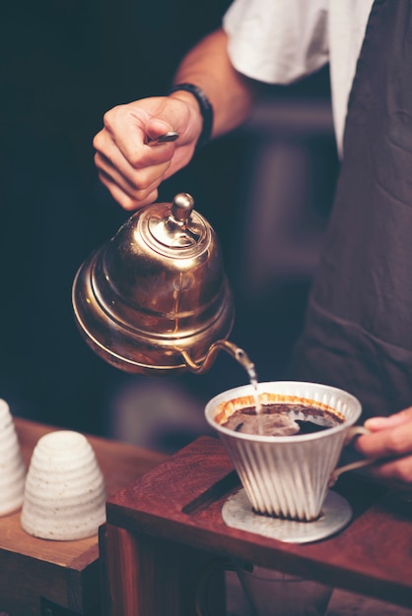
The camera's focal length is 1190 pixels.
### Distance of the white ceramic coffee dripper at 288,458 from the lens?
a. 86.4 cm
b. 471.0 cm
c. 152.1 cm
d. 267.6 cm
a

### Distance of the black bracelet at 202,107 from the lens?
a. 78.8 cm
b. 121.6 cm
b

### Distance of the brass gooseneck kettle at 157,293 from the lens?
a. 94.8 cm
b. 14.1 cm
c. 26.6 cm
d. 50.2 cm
a

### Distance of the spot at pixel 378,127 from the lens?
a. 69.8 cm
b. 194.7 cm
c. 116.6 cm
c

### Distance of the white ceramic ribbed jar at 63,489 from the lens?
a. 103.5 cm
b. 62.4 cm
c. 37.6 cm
a

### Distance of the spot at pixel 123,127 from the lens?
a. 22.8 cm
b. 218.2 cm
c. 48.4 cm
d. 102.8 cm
d

